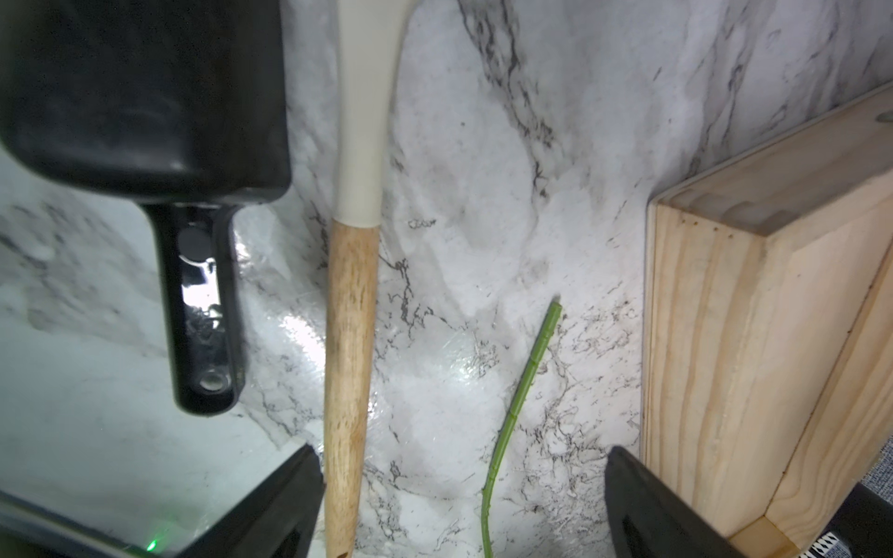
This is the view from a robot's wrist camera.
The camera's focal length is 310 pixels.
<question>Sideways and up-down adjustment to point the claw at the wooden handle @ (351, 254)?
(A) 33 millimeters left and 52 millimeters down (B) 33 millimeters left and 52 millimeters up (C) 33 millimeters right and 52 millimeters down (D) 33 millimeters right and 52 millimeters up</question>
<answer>(B)</answer>
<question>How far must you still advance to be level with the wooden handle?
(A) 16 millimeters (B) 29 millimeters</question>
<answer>(B)</answer>
